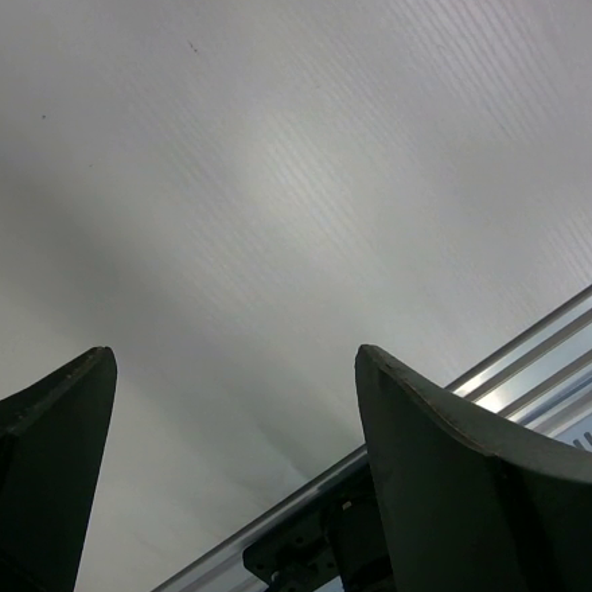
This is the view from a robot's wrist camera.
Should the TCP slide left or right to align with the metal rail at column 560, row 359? The metal rail at column 560, row 359? right.
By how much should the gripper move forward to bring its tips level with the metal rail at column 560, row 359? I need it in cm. Approximately 11.8 cm.
